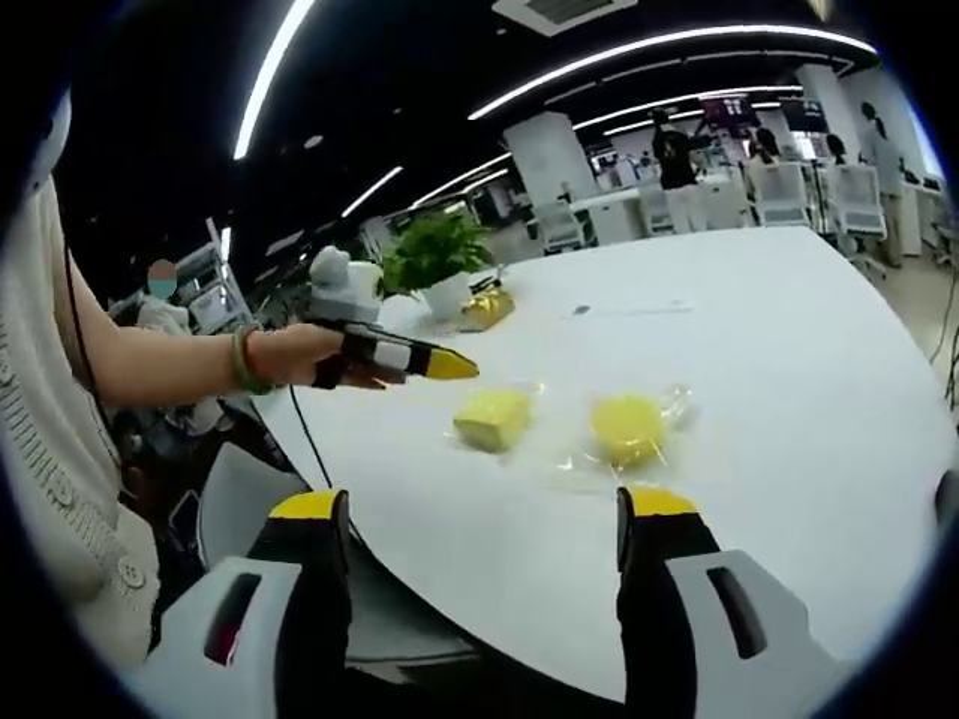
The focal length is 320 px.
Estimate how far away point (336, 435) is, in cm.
61.1
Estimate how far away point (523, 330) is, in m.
0.70
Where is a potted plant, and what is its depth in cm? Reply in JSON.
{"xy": [436, 247], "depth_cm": 88.0}
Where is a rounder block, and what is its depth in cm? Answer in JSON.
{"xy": [627, 427], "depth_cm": 28.3}
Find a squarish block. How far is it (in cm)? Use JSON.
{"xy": [495, 418], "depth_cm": 38.4}
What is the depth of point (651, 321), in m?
0.51
